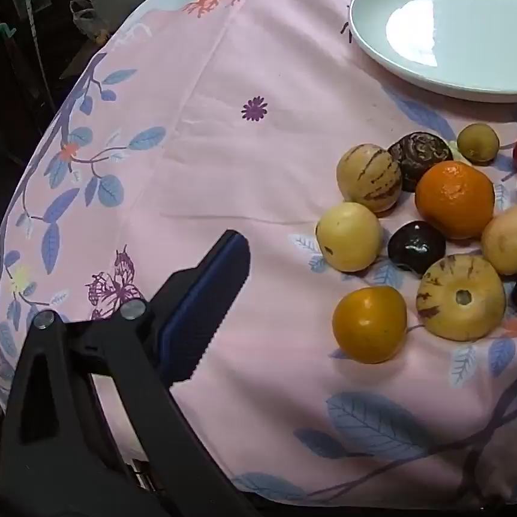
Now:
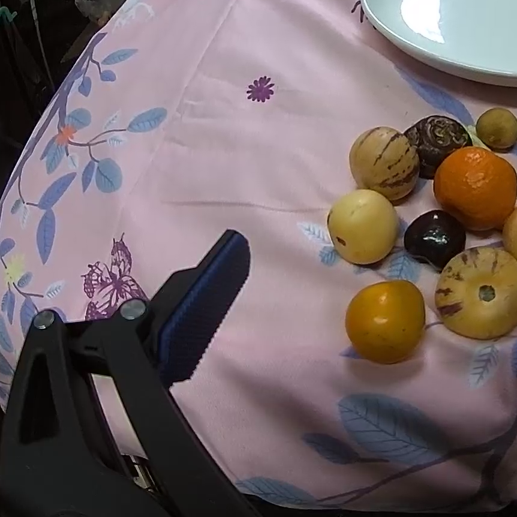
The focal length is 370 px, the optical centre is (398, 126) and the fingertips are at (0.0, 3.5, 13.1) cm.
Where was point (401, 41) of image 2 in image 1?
[386, 61]
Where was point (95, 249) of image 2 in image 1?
[98, 260]
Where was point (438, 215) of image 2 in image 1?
[419, 225]
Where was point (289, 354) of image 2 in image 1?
[281, 355]
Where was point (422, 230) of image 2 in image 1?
[404, 240]
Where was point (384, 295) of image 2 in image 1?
[367, 299]
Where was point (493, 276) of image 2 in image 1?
[469, 281]
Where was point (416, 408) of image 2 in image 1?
[400, 405]
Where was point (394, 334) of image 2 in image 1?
[377, 336]
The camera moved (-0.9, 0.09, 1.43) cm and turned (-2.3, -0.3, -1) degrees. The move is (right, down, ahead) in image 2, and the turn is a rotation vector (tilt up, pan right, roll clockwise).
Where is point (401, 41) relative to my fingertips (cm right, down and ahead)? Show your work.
In image 1: (386, 61)
Lens distortion: small
With the camera's turn undone = (386, 61) rotated by (2.3, 0.3, 1) degrees = (389, 45)
Shift in x = 389 − 401 = -12 px
Pixels from centre = 389 − 398 = -9 px
Depth = (focal length × move right − pixels from centre × move ahead) / shift = (370 × (-0.9) − (-9) × 1.43) / (-12) = (-333 − (-12.87)) / (-12) = -320.13 / (-12) = 26.7 cm
Right of the camera ≈ 0.2 cm
Down from the camera ≈ -6.3 cm
Offset = (right, down, depth) − fingertips = (0.2, -6.3, 26.7) − (0.0, 3.5, 13.1) = (0.2, -9.8, 13.6) cm
Is that point where the fingertips would close? no
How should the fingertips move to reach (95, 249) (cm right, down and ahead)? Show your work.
In image 1: (98, 260)
Lens distortion: too large to triangulate
Estimated depth ≈ 18.4 cm
Right of the camera ≈ -21.5 cm
Down from the camera ≈ 8.7 cm
Offset = (right, down, depth) − fingertips = (-21.5, 8.7, 18.4) − (0.0, 3.5, 13.1) = (-21.5, 5.2, 5.3) cm
Is that point where the fingertips would close? no
